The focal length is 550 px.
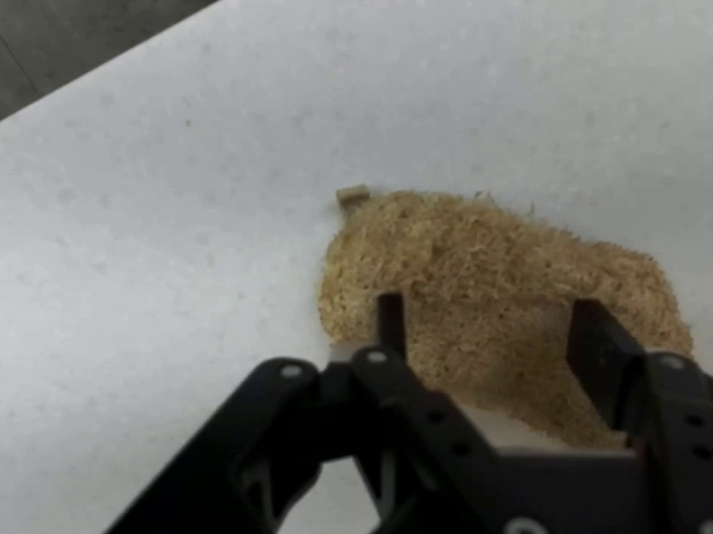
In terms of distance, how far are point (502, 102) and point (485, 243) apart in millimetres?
43

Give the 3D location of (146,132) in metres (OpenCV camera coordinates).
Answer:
(-0.064, -0.042, 0.175)

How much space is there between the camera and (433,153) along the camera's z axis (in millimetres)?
172

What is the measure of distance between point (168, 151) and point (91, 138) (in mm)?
23

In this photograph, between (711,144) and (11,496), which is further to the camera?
(11,496)

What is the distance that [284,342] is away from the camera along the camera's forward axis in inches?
7.90

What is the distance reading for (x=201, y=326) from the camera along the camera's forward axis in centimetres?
20.0

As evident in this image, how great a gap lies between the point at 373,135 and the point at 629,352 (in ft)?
0.313

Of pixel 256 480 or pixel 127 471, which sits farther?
pixel 127 471

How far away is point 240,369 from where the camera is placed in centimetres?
20.6

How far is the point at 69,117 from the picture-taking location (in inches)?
6.89

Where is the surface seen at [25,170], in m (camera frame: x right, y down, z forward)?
(-0.104, -0.031, 0.182)

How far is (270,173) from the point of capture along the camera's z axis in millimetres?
178

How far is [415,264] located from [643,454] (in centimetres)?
9.2

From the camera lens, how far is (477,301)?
0.580 feet

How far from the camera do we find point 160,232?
0.188 metres

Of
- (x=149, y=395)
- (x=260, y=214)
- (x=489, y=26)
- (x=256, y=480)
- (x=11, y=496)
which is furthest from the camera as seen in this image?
(x=11, y=496)

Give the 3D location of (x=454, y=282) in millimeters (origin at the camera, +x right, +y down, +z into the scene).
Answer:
(31, 5, 176)

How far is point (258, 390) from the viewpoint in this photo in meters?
0.111

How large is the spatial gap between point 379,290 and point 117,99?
9.8 cm

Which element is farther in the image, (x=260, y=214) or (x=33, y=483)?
(x=33, y=483)

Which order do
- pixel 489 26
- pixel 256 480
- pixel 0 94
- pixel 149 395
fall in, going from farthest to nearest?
pixel 0 94 → pixel 149 395 → pixel 489 26 → pixel 256 480

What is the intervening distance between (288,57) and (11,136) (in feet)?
0.296
